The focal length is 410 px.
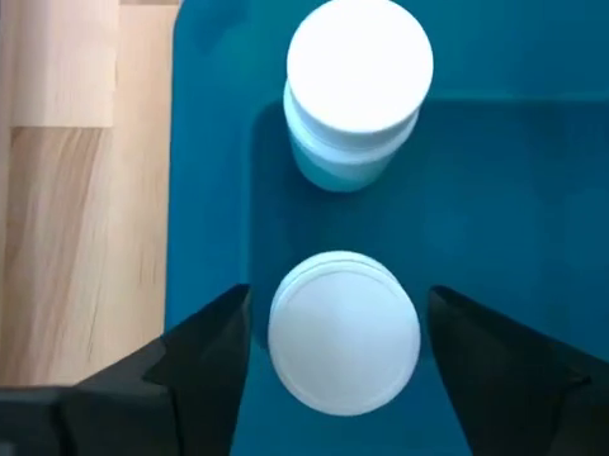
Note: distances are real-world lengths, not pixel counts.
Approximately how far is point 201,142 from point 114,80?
93 mm

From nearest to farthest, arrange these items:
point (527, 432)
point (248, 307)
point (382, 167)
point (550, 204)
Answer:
point (527, 432), point (248, 307), point (382, 167), point (550, 204)

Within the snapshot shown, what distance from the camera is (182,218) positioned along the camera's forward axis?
0.107m

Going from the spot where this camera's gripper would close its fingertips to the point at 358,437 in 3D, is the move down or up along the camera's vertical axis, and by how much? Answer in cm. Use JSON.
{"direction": "down", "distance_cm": 6.4}

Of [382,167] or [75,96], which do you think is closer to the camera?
[382,167]

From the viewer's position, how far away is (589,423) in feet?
0.177

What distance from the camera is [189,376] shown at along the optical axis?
62 millimetres

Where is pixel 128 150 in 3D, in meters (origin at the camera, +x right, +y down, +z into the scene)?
(-0.075, -0.033, 0.174)

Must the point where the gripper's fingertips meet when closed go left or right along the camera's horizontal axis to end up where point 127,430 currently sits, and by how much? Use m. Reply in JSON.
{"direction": "left", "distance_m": 0.030}

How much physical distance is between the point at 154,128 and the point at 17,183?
2.54 inches

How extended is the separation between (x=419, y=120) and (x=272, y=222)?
75 mm

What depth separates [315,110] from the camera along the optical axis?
0.097 m

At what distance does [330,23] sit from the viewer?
99 millimetres

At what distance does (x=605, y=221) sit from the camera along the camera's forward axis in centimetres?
16.4

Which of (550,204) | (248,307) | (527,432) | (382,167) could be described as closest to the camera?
(527,432)

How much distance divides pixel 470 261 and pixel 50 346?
178 mm

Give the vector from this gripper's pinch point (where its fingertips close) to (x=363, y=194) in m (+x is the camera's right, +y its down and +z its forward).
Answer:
(0.014, -0.034, 0.060)

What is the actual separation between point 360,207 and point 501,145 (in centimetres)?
6.4

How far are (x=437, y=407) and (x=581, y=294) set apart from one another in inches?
2.89

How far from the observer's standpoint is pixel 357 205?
169mm

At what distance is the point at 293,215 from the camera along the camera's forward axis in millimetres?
170

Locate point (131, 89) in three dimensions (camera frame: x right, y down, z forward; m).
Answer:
(-0.074, -0.060, 0.176)

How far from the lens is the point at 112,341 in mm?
170

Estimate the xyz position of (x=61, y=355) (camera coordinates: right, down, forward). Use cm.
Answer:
(-10.2, 5.4, 17.1)

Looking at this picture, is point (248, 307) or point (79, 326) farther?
point (79, 326)

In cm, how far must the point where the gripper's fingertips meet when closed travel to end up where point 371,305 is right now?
1.5
